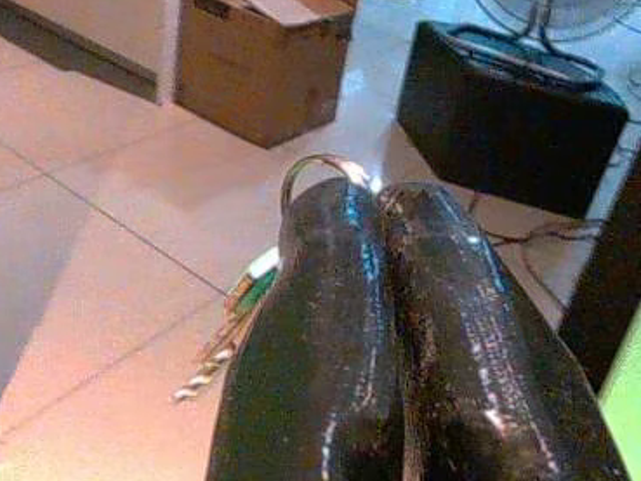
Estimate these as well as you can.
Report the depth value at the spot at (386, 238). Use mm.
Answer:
79 millimetres
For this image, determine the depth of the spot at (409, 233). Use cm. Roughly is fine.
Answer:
8 centimetres
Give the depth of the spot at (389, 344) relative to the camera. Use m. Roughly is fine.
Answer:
0.07 metres
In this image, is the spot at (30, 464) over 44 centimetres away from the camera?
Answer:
Yes
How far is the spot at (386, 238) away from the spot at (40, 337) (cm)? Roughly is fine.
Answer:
112 centimetres
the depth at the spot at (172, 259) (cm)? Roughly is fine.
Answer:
127 centimetres
